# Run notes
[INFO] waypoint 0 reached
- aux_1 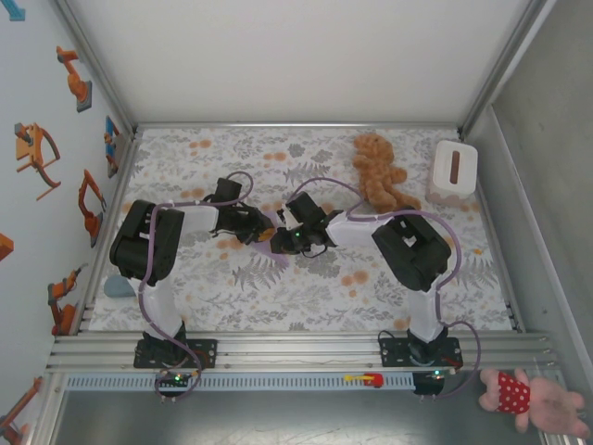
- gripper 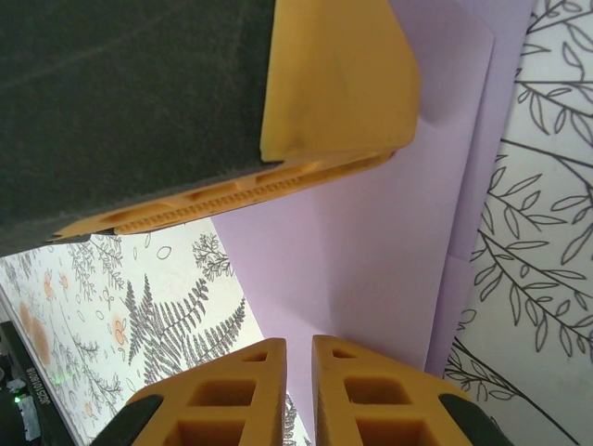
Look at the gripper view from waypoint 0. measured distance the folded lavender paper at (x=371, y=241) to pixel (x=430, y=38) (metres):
0.047
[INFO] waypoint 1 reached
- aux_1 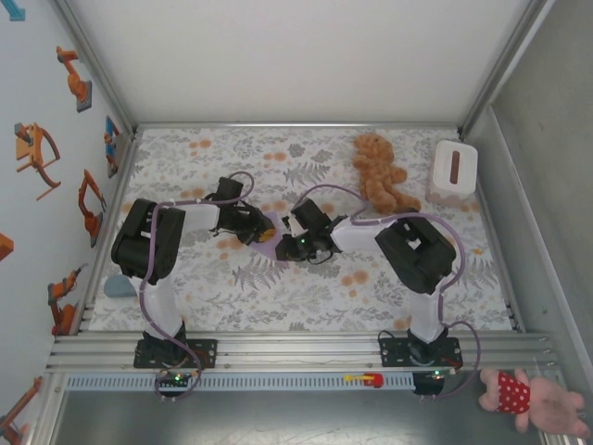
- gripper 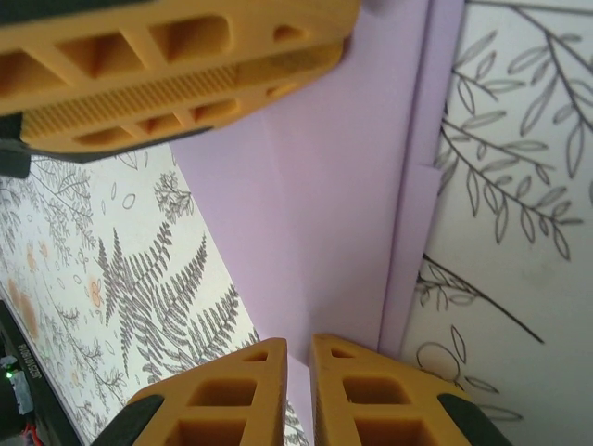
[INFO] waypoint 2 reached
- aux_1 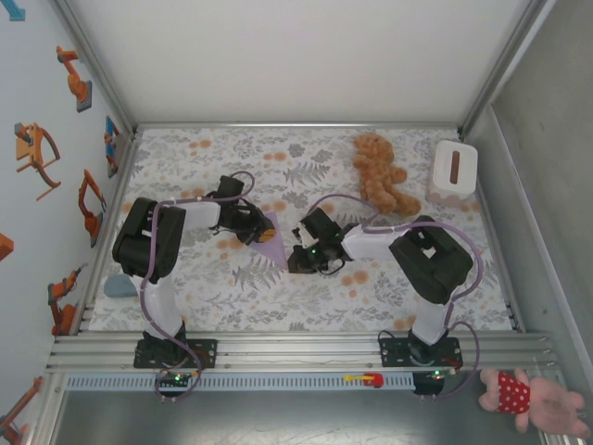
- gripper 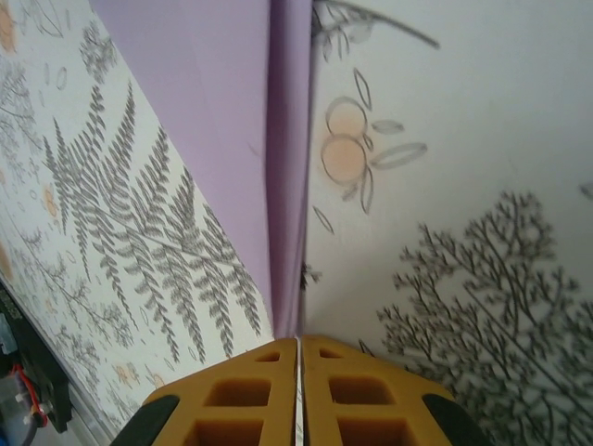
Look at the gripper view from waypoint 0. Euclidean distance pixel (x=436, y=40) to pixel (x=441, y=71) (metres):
0.006
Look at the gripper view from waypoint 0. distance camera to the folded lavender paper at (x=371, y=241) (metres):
0.090
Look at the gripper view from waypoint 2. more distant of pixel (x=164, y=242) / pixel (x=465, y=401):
pixel (x=164, y=242)
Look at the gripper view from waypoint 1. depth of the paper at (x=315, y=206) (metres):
0.087
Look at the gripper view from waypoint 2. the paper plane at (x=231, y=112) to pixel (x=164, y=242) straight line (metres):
0.058
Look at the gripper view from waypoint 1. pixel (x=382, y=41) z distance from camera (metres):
0.069
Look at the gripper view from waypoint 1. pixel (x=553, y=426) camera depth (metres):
0.063
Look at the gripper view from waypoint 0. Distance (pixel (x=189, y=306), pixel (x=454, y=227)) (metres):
0.111
